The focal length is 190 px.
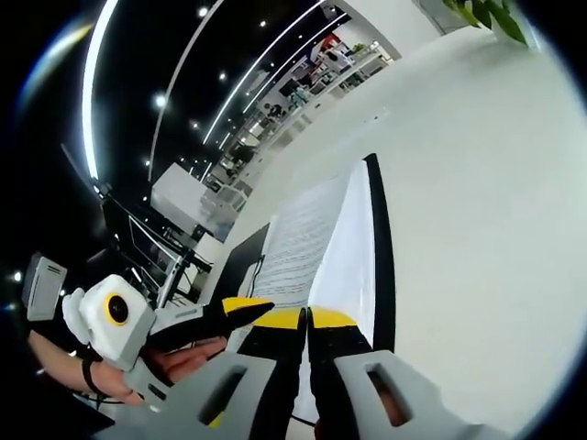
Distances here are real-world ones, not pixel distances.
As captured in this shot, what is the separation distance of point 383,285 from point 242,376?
120mm

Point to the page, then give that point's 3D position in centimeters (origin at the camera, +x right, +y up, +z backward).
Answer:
(303,238), at (0.3, -2.0, -26.6)

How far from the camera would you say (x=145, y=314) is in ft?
0.377

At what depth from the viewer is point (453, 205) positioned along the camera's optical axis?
121mm

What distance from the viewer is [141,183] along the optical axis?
3313 mm

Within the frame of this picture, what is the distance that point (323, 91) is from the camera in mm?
2198

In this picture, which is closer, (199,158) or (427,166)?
(427,166)

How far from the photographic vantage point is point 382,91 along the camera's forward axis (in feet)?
1.386

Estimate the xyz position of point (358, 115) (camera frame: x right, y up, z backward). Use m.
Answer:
(0.152, 0.290, -0.440)

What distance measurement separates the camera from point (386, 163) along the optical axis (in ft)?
0.742

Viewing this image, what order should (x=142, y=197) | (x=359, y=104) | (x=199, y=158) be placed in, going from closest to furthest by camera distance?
(x=359, y=104) → (x=142, y=197) → (x=199, y=158)

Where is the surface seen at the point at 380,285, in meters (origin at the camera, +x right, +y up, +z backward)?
(0.061, -0.047, -0.136)

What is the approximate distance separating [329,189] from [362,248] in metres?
0.149

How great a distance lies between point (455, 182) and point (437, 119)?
130 millimetres

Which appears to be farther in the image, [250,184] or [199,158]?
[199,158]

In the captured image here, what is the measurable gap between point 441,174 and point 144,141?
165.38 inches

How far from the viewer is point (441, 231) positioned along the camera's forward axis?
12.0 cm

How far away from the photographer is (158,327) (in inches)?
4.82
